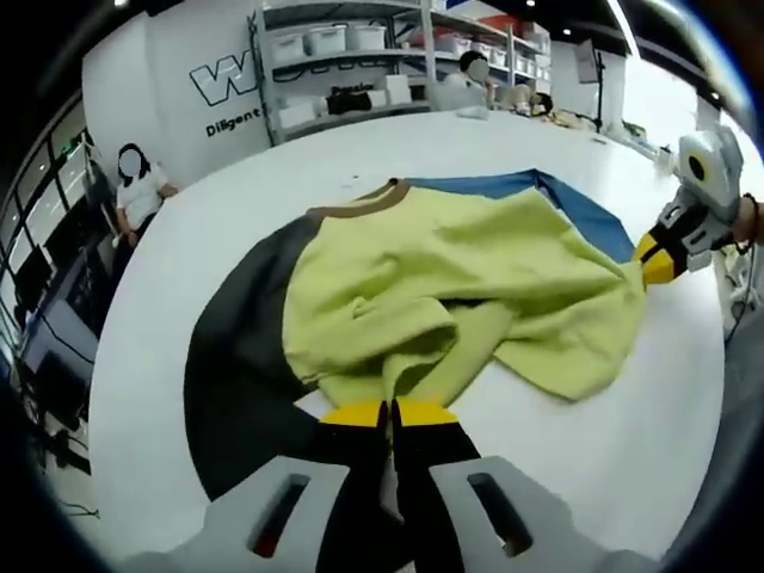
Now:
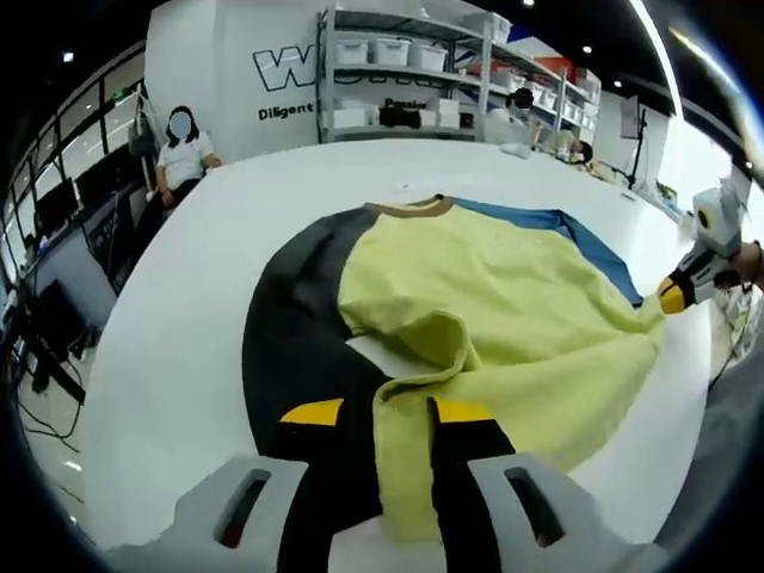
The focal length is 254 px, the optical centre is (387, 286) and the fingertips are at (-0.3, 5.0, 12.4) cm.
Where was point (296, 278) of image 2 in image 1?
[234, 329]
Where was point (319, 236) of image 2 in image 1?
[257, 266]
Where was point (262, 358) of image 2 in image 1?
[207, 443]
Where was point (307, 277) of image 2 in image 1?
[249, 320]
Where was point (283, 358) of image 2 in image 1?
[233, 435]
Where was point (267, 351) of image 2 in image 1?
[213, 434]
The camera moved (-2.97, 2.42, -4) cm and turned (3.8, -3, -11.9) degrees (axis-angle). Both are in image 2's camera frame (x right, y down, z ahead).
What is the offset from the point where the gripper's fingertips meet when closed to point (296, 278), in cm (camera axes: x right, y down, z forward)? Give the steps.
Match in image 1: (234, 329)
Lens distortion: too large to triangulate
Depth by eye ≈ 19.7 cm
Right of the camera ≈ -7.4 cm
Down from the camera ≈ -0.6 cm
Offset = (right, down, depth) - fingertips = (-7.4, -0.6, 19.7) - (-0.3, 5.0, 12.4) = (-7.1, -5.6, 7.3) cm
Is that point where the fingertips would close? no
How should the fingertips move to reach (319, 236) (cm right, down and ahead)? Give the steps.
Match in image 1: (257, 266)
Lens distortion: too large to triangulate
Depth by eye ≈ 24.8 cm
Right of the camera ≈ -7.0 cm
Down from the camera ≈ -5.0 cm
Offset = (right, down, depth) - fingertips = (-7.0, -5.0, 24.8) - (-0.3, 5.0, 12.4) = (-6.7, -10.0, 12.4) cm
Is that point where the fingertips would close? no
